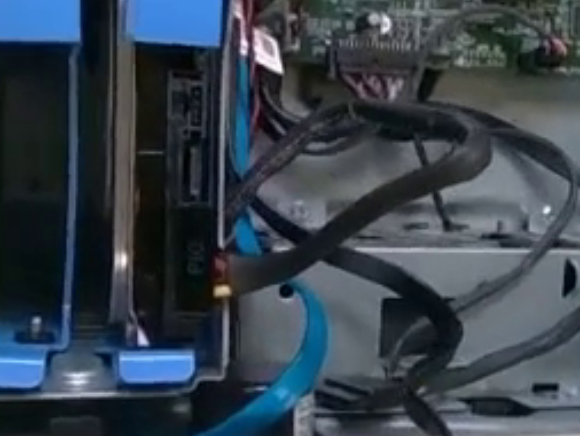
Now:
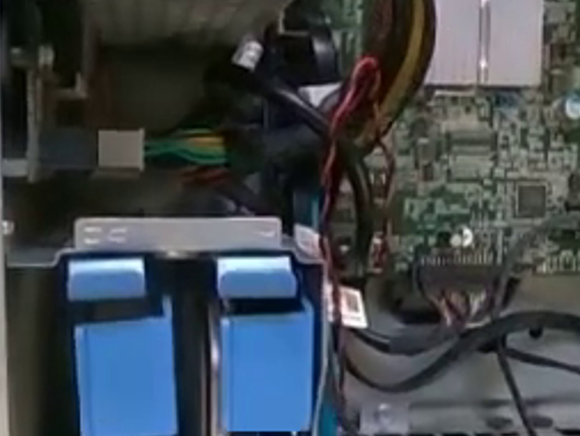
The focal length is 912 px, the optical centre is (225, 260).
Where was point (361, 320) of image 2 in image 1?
[277, 69]
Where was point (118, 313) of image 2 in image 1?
out of view
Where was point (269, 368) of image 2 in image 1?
out of view
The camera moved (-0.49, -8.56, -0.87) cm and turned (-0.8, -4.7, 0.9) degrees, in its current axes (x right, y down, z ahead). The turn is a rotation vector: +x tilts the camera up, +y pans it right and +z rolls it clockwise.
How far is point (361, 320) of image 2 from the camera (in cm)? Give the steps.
In image 1: (277, 69)
Lens distortion: small
With the camera's turn undone = (277, 69) rotated by (0.8, 4.7, -0.9) degrees = (350, 53)
Disparity in y = 53 - 320 = -267 px
Pixels from centre = 53 - 260 = -207 px
Depth = (focal length * move down - pixels from centre * move ahead) / disparity = (912 * (-8.56) - (-207) * (-0.87)) / (-267) = (-7806.72 - 180.09) / (-267) = -7986.81 / (-267) = 29.9 cm
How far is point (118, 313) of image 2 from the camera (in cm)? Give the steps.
In image 1: out of view, so can't triangulate
Depth by eye ~ 19.4 cm
